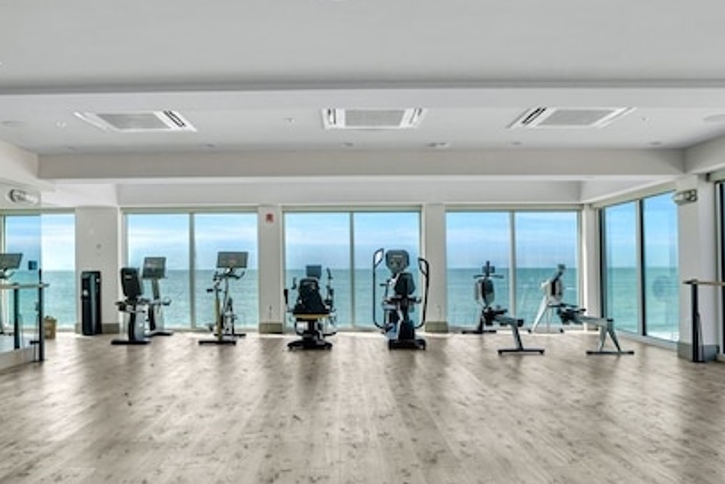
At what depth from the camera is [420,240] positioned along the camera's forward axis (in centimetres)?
1075

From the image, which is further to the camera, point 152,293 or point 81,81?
point 152,293

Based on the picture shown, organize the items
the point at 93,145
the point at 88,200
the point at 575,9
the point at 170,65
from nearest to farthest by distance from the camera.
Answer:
the point at 575,9, the point at 170,65, the point at 93,145, the point at 88,200

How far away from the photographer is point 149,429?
13.5ft

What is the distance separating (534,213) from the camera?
11.1 metres

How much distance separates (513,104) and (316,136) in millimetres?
2865

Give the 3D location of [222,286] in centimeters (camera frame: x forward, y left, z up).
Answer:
(1069, 269, -86)

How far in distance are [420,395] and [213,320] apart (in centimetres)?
635

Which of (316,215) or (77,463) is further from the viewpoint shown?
(316,215)

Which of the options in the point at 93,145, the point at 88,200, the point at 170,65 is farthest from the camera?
the point at 88,200

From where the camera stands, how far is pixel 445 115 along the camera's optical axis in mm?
5924

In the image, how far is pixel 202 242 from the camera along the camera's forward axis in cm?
1081

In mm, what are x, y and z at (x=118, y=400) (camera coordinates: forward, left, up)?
(5067, 2248, -1466)

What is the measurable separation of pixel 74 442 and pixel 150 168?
15.2 ft

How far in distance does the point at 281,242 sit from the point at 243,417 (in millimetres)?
6142

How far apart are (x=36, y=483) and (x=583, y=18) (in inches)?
155

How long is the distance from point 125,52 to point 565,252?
9.48 meters

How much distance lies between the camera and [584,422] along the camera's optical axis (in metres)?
4.38

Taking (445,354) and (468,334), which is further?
(468,334)

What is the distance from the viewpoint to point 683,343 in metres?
7.72

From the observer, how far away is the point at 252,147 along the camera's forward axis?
7425 mm

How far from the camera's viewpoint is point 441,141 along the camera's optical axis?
728cm

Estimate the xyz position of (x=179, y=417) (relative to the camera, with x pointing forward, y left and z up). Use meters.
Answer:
(4.49, 1.49, -1.43)
